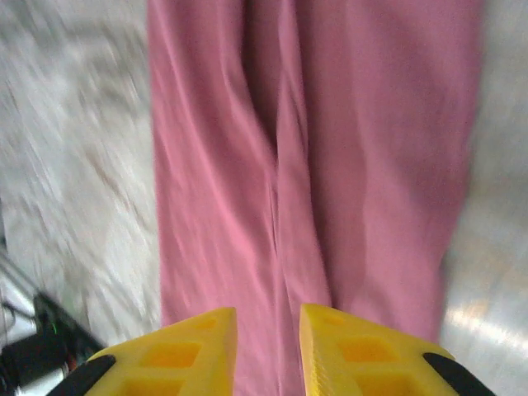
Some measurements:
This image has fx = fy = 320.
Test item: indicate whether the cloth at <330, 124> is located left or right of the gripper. Right!
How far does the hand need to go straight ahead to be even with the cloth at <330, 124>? Approximately 0.087 metres.
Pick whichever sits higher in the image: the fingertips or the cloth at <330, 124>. The cloth at <330, 124>.
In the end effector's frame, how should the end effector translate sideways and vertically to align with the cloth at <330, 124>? Right 0.031 metres and up 0.038 metres.
